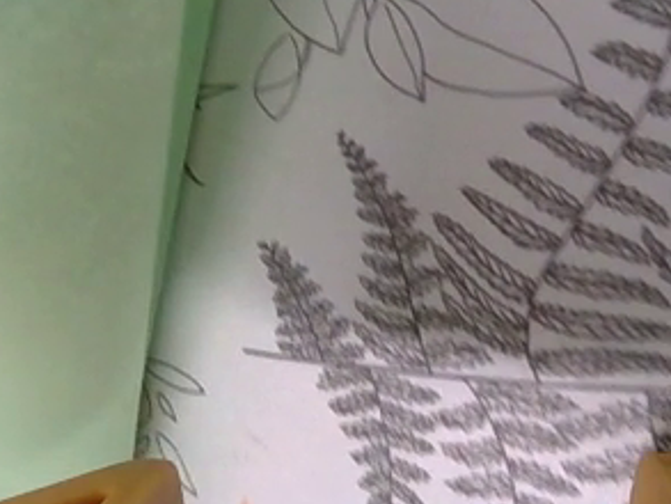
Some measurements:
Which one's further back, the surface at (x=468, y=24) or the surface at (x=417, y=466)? surface at (x=417, y=466)
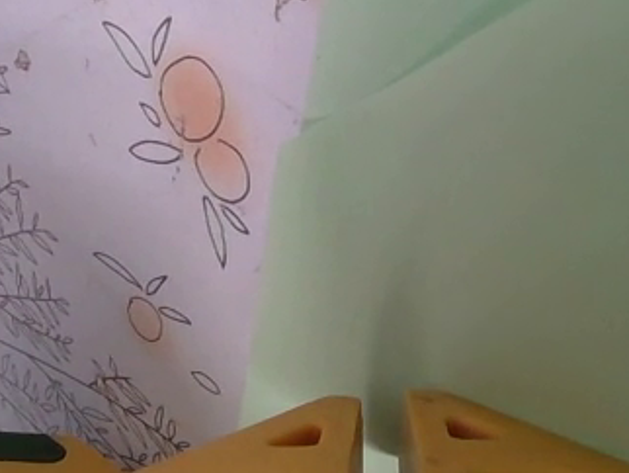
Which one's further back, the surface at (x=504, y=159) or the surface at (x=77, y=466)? surface at (x=77, y=466)
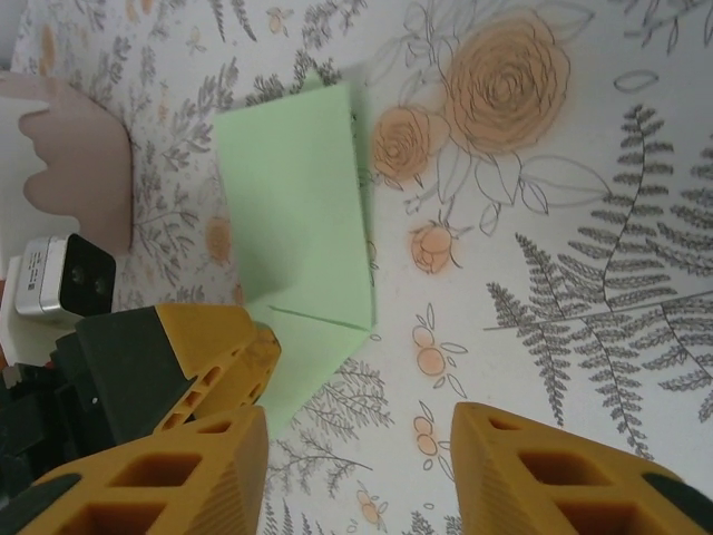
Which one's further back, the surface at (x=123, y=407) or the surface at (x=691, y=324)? surface at (x=123, y=407)
